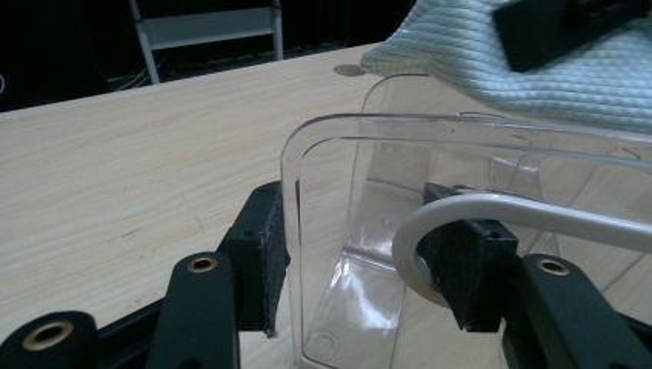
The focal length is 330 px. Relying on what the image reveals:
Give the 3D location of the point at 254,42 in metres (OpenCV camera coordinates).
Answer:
(-0.485, -0.967, 2.256)

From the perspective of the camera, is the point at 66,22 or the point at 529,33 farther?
the point at 66,22

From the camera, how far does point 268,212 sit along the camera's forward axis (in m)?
0.082

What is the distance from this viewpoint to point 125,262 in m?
0.215

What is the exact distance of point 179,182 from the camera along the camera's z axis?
0.279 meters

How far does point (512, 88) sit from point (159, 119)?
35.0cm

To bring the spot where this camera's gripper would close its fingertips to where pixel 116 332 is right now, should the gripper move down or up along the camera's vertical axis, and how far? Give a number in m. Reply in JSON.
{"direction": "down", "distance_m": 0.020}

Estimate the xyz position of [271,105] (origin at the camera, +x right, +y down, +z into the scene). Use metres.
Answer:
(-0.064, -0.094, 0.394)

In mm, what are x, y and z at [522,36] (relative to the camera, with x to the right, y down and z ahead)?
(62, -47, 105)

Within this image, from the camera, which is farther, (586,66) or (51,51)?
(51,51)

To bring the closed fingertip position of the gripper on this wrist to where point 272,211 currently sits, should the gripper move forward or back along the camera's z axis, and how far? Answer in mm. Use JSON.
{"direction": "back", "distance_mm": 31}

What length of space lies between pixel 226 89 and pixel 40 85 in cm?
145.5

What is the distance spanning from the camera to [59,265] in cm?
21.1

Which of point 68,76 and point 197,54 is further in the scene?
point 197,54

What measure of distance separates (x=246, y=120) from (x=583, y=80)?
0.309 m

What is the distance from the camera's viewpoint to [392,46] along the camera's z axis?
131 mm

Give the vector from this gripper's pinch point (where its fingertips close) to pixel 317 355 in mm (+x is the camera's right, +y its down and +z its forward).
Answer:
(-14, 82, 60)

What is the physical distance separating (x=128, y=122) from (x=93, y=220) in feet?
0.489

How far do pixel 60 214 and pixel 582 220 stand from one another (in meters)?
0.307

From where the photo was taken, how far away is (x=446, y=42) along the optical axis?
0.116 m

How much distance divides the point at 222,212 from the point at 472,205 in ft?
0.676

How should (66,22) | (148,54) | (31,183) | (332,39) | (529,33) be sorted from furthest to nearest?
(332,39), (148,54), (66,22), (31,183), (529,33)

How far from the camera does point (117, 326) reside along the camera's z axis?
0.202 ft

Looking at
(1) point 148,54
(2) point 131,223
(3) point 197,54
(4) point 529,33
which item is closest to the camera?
(4) point 529,33

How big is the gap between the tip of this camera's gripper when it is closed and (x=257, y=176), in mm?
188

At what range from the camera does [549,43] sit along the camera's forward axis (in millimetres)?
103

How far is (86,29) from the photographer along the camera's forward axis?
123.0 centimetres
